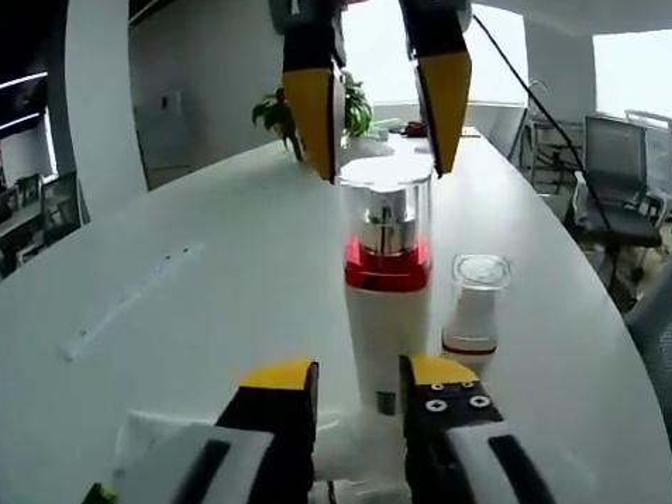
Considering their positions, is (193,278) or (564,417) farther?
(193,278)

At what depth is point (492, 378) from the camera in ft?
0.636

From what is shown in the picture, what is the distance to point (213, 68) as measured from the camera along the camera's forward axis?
2361 millimetres

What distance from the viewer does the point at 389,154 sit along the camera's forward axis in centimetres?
92.3

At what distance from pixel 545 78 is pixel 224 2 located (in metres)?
3.032

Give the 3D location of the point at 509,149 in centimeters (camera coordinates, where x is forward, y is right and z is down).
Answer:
(85.6, 59.6, -34.2)

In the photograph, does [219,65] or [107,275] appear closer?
[107,275]

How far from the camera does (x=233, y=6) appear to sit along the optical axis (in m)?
2.017

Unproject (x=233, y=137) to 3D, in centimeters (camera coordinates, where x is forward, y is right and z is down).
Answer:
(264.5, -102.8, -109.7)

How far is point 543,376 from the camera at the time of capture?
17.8cm

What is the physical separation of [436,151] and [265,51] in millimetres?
2780

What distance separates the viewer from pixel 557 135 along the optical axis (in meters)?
1.523

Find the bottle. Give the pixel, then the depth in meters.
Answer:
(386, 292), 0.123 meters

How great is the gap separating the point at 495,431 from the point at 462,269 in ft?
0.265

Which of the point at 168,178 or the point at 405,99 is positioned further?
the point at 168,178

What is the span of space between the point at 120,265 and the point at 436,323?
1.666 feet

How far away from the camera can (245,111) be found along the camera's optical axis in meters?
2.487

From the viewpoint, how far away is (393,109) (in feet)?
7.003
